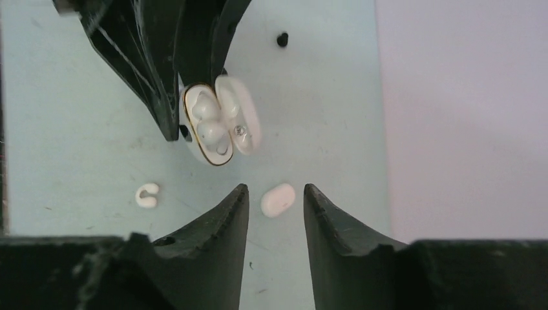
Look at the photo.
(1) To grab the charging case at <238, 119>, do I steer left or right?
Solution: The answer is left.
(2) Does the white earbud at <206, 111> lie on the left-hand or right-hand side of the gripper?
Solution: Easy: left.
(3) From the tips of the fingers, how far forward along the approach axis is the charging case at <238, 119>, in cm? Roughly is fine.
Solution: Still 5 cm.
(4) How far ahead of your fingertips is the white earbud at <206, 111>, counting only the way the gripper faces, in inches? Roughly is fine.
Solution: 2 in from the fingertips.
